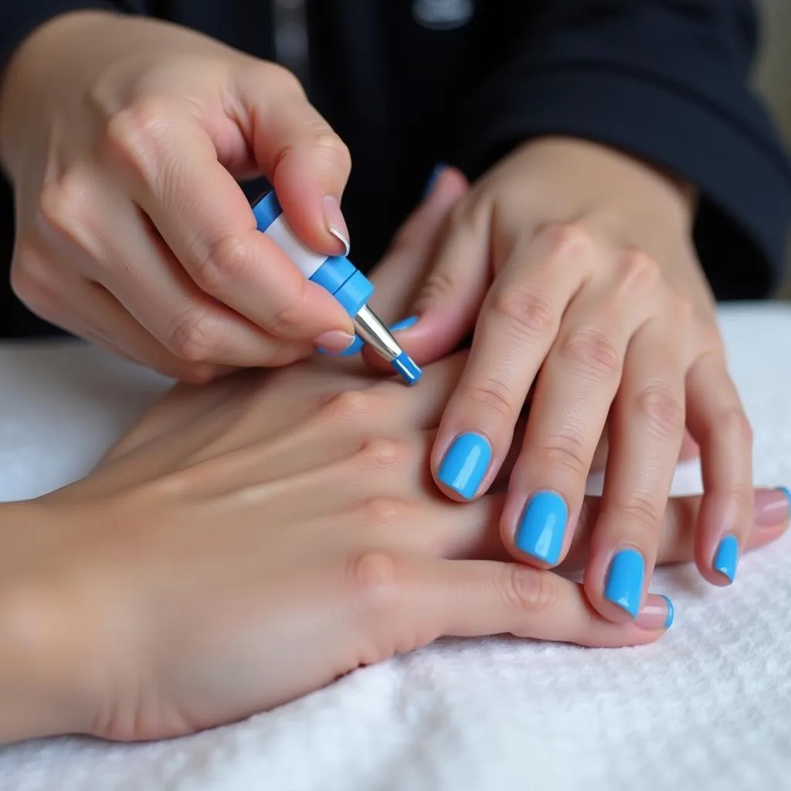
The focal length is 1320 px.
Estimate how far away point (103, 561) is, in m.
0.331
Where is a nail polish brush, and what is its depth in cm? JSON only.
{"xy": [336, 285], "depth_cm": 36.5}
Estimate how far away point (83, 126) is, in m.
0.375
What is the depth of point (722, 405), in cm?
40.9
